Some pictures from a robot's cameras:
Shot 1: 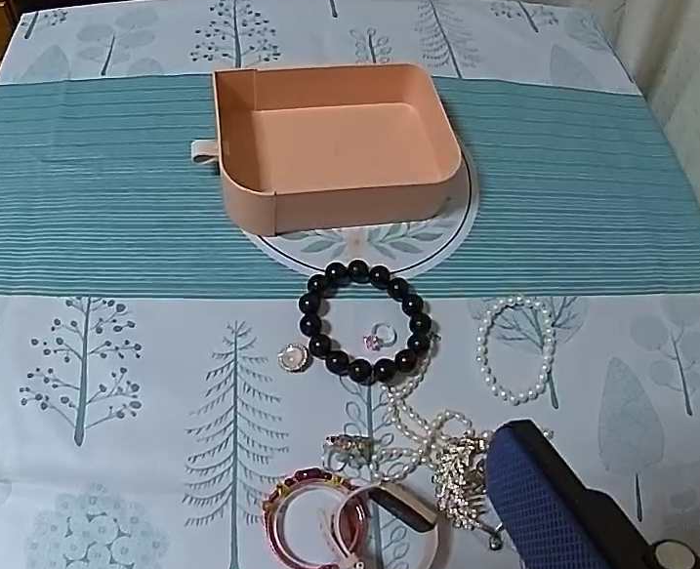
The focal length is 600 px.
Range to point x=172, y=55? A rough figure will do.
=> ~53 cm
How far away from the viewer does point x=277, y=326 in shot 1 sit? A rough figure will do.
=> ~40 cm
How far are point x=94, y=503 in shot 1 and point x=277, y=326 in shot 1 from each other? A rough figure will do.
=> ~17 cm
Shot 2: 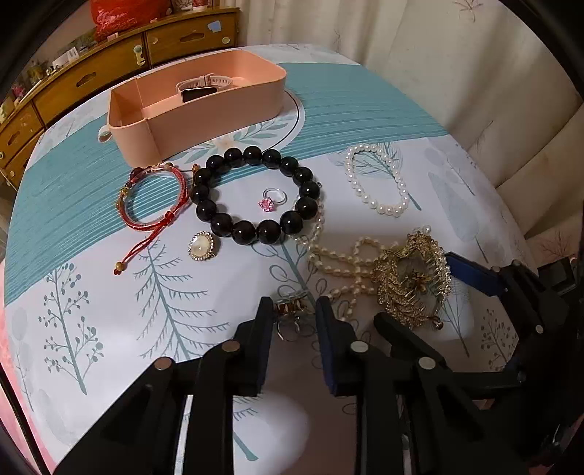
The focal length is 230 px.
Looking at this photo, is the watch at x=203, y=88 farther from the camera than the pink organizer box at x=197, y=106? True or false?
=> true
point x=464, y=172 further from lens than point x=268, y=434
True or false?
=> true
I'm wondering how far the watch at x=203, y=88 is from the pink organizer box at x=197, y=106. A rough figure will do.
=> ~7 cm
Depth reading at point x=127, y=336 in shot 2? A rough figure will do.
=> ~11 cm
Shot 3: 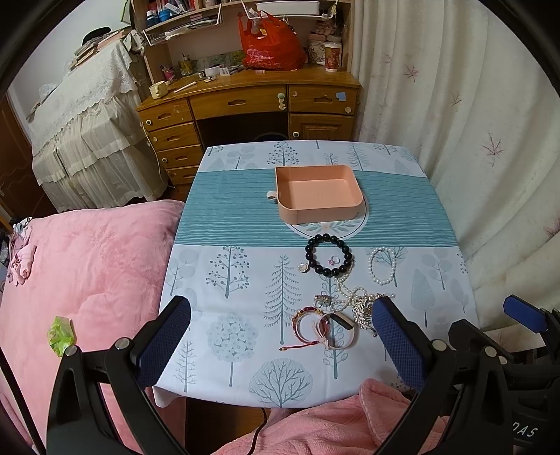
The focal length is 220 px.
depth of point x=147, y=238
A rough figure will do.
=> ~62 cm
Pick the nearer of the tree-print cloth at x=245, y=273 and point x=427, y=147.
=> the tree-print cloth at x=245, y=273
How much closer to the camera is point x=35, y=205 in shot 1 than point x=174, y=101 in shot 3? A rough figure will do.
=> 43 cm
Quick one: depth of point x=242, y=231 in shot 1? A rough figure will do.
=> ~44 cm
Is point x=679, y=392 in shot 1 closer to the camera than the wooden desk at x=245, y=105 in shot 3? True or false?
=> true
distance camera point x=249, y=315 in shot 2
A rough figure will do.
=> ~13 cm
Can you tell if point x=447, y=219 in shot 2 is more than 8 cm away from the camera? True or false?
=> true
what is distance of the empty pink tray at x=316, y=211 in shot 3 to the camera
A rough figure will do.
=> ~42 cm
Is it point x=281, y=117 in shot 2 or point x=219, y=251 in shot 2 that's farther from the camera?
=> point x=281, y=117 in shot 2
